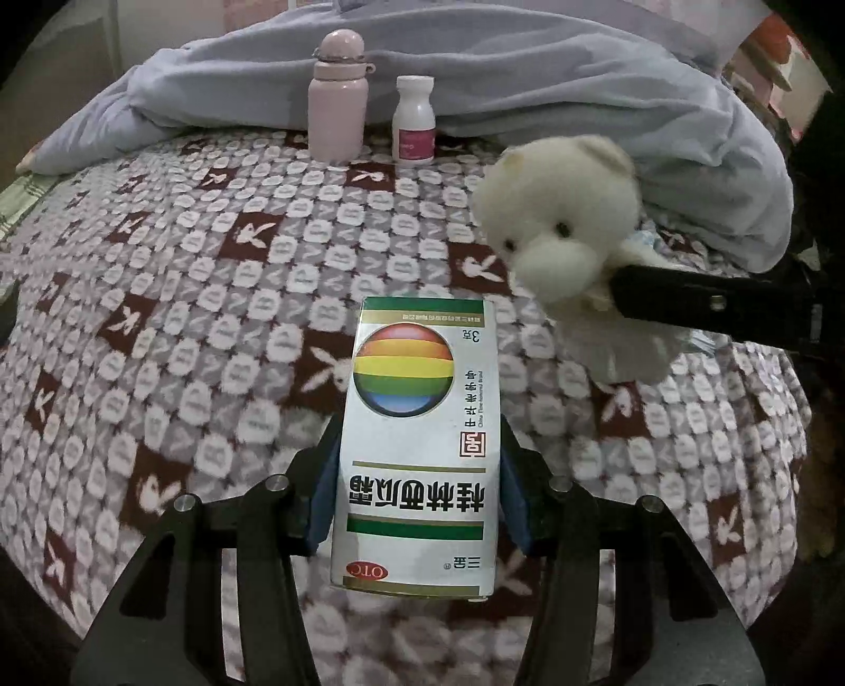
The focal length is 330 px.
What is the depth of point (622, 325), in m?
0.10
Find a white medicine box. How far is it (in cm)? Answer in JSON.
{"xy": [418, 449], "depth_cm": 9.5}
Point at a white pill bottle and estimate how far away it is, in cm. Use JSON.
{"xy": [415, 122], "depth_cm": 29.4}
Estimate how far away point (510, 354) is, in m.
0.21
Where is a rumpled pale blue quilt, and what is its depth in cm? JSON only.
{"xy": [528, 79], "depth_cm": 24.7}
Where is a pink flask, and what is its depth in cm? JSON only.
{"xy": [338, 101], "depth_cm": 26.7}
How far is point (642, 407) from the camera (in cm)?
19.7
